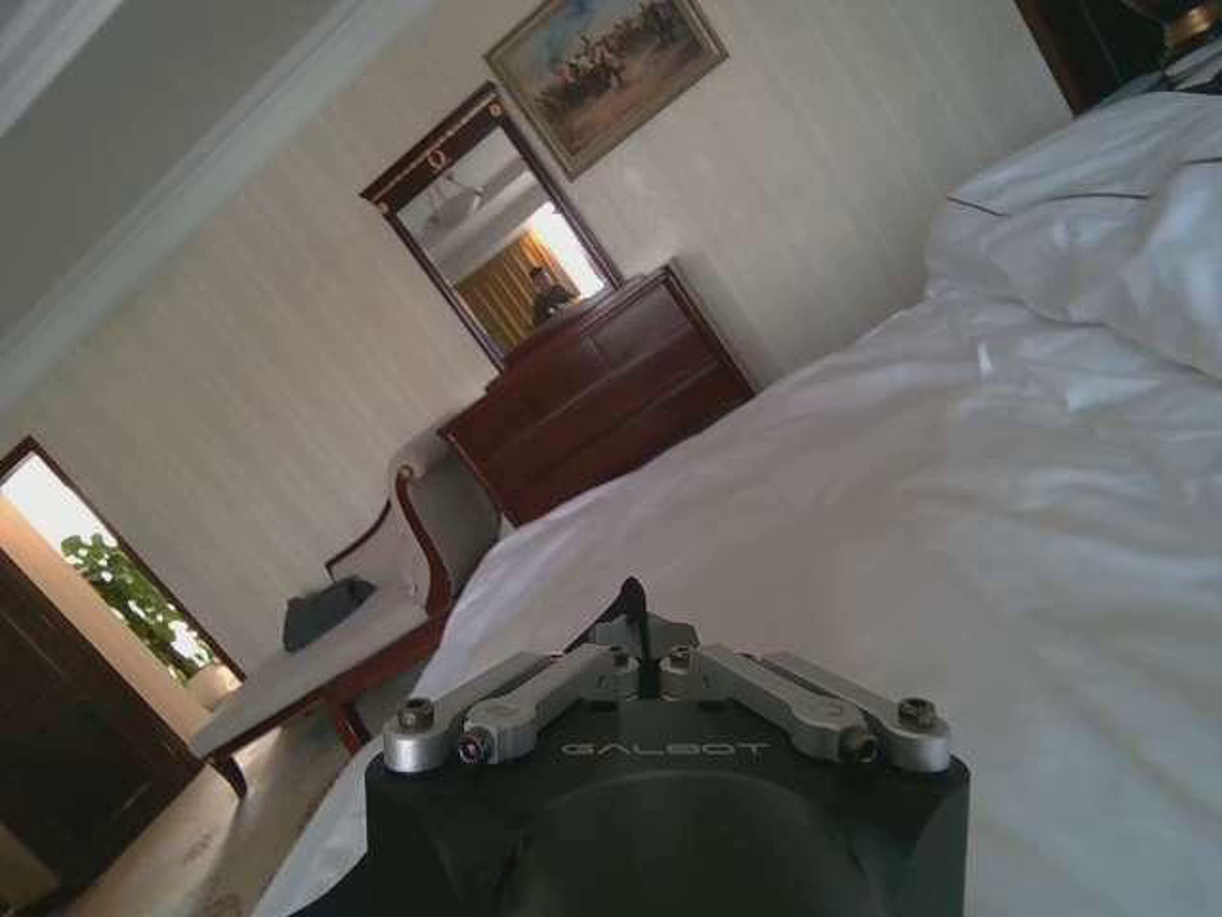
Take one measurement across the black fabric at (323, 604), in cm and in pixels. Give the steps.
True size ≈ 44.7 cm
Edges: (283, 632), (361, 580)
Size in pixels = √((361 - 283)² + (632 - 580)²) = 94 px
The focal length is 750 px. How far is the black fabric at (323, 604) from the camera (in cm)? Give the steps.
Depth = focal length × true size / size in pixels = 750 × 44.7 / 94 = 356.6 cm
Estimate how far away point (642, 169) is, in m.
3.116
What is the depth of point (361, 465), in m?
3.711
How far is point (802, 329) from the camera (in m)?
3.234
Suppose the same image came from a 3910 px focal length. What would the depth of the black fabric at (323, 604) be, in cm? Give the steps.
Depth = focal length × true size / size in pixels = 3910 × 44.7 / 94 = 1859.3 cm
